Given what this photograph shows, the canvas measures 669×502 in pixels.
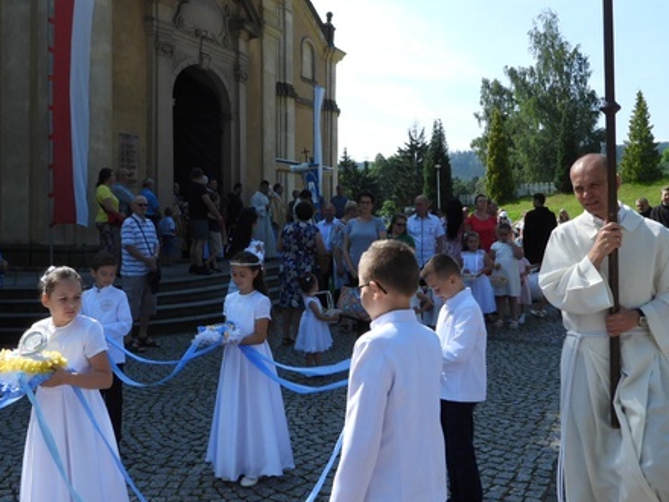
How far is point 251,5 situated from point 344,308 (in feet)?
30.3

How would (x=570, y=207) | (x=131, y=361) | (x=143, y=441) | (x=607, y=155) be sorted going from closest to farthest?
(x=607, y=155) < (x=143, y=441) < (x=131, y=361) < (x=570, y=207)

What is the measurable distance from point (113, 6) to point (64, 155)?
147 inches

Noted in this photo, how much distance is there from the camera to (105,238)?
10.6 m

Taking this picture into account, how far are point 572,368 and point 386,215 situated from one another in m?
47.2

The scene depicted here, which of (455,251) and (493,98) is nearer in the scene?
(455,251)

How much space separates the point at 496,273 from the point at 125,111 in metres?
7.44

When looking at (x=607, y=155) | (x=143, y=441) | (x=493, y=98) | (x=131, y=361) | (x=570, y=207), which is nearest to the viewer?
(x=607, y=155)

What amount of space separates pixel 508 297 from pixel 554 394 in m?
4.12

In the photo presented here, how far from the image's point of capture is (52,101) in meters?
10.2

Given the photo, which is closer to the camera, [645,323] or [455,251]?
[645,323]

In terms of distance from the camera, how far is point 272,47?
17050mm

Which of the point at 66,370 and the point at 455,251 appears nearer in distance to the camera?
the point at 66,370

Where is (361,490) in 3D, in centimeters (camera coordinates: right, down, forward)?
(9, 81, 237)

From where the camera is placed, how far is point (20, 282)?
422 inches

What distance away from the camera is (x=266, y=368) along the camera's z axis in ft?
16.0

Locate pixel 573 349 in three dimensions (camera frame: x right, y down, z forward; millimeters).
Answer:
(1238, 501, 3624)

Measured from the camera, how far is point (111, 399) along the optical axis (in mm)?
5215

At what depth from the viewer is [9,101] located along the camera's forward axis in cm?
1170

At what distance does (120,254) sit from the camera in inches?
420

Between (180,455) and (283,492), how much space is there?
1.09 m

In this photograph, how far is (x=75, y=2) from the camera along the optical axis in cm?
1007

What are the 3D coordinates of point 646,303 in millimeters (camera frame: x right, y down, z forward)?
(1567, 257, 3511)
